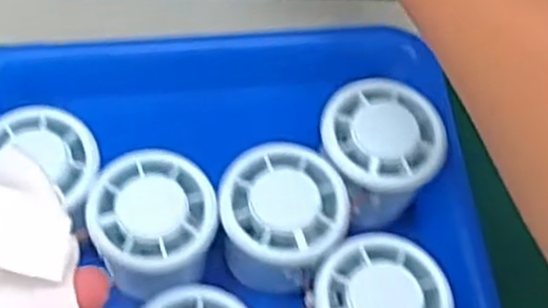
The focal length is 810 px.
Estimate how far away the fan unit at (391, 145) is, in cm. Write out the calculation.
Edge pixels: (382, 78), (382, 228)
Actual span: about 7.3 cm
Apparent span = 228 - 78 = 150 px
Distance = focal length * actual span / apparent span = 810 * 7.3 / 150 = 39.4 cm
